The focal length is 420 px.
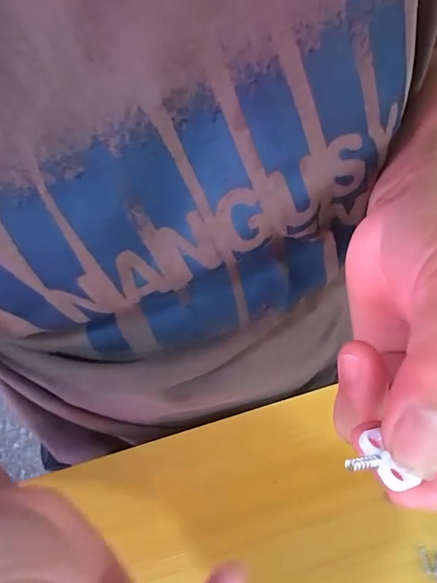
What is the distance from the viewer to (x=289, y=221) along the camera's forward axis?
0.628ft

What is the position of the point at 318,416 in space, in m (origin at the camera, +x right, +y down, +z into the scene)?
(0.062, 0.078, 0.240)

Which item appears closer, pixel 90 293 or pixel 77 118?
pixel 77 118

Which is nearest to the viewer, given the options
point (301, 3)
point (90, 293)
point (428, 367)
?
point (428, 367)

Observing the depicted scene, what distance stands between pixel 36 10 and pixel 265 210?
97 millimetres

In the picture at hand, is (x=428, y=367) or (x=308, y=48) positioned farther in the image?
(x=308, y=48)

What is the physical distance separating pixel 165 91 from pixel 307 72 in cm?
5.4

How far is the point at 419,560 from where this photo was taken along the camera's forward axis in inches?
6.96

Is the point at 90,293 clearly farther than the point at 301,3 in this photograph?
Yes

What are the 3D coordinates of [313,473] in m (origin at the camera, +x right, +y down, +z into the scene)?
(0.056, 0.106, 0.222)

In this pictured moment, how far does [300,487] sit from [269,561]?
0.04 meters

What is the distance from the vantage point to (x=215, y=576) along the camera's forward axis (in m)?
0.12

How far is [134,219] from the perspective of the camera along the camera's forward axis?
18.4 centimetres

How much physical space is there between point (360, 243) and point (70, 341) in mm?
163

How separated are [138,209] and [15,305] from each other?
0.212 feet

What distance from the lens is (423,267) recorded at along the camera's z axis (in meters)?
0.12

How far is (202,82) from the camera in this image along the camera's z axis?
0.574 ft

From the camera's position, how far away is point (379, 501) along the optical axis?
19.9cm

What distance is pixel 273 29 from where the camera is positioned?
0.17 m

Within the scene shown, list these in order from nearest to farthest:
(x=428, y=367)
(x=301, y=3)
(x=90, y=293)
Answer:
(x=428, y=367) < (x=301, y=3) < (x=90, y=293)

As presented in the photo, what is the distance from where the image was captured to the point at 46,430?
302 mm

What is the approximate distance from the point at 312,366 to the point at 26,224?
15.8cm

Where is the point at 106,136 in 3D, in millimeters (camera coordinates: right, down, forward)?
(-38, -54, 173)
